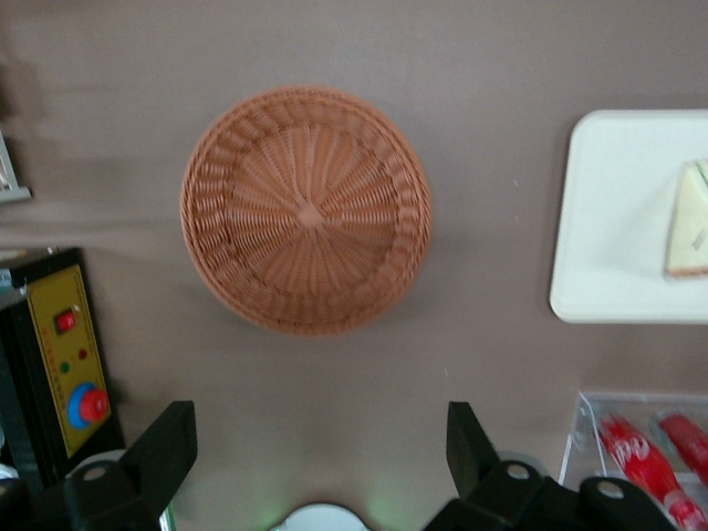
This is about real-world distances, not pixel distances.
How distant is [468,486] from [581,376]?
1.887ft

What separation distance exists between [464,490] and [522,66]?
19.99 inches

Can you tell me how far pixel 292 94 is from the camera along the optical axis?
0.466 m

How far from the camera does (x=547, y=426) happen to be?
63.3 cm

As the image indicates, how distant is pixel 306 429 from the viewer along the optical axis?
64.8 cm

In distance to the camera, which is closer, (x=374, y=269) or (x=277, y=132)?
(x=277, y=132)

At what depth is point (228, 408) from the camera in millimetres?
641

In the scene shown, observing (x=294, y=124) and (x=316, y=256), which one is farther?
(x=316, y=256)

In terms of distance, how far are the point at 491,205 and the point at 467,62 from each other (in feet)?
0.563

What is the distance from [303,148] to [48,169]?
333 mm

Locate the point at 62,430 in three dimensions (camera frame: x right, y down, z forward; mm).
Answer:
(-366, 198, 530)

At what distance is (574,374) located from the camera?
1.996ft

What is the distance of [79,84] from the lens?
0.518m

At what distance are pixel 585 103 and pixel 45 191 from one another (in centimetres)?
68.6

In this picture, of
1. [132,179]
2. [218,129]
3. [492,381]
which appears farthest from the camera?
[492,381]

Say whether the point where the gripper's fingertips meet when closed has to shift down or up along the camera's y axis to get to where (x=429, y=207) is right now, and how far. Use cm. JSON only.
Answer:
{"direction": "up", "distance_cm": 12.5}

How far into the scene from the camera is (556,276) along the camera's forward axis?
0.566 m

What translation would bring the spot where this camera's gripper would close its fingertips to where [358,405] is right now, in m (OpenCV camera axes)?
(0.015, 0.146, 0.469)

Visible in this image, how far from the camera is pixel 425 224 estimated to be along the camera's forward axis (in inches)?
19.53

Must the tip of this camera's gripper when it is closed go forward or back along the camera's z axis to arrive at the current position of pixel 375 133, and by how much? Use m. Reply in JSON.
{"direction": "forward", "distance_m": 0.326}

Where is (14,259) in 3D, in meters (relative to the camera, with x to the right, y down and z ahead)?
(-0.408, -0.014, 0.509)

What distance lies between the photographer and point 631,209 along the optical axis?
0.540 metres

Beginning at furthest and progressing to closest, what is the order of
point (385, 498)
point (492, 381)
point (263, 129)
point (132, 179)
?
1. point (385, 498)
2. point (492, 381)
3. point (132, 179)
4. point (263, 129)

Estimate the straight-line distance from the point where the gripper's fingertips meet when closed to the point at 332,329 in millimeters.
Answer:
373

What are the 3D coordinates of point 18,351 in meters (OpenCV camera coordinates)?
(-0.380, 0.090, 0.479)

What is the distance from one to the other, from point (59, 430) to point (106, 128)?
378 mm

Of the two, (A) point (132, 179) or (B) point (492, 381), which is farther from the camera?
(B) point (492, 381)
